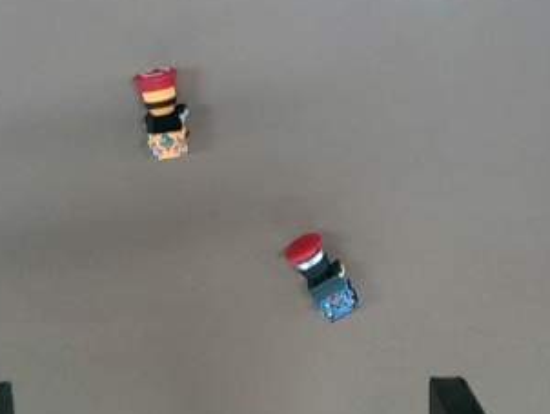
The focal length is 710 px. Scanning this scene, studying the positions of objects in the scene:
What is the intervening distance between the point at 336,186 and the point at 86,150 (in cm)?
23.6

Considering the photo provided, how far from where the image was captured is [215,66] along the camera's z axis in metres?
0.630

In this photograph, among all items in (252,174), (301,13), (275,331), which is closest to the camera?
(301,13)

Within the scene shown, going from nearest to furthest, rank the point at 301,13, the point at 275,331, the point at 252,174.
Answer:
the point at 301,13 → the point at 252,174 → the point at 275,331

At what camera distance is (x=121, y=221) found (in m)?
0.677

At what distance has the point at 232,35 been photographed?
621 mm

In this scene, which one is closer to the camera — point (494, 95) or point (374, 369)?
point (494, 95)

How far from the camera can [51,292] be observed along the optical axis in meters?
0.702

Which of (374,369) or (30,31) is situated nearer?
(30,31)

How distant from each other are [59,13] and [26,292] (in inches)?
10.84

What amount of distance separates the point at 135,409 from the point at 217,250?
193 millimetres

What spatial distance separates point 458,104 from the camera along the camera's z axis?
2.084 ft

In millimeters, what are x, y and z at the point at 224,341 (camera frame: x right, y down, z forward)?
(-50, 132, 714)

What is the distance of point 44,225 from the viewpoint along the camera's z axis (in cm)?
68.0

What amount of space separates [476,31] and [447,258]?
21.4 cm

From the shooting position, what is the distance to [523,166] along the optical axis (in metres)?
0.652

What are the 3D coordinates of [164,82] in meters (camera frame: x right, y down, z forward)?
(-0.096, -0.108, 0.607)

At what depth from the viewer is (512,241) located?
0.674 meters

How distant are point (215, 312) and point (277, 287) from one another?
0.218ft

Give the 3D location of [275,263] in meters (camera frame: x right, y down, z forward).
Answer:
(0.001, 0.053, 0.687)

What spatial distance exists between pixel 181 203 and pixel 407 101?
0.756ft

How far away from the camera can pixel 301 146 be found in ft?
2.135
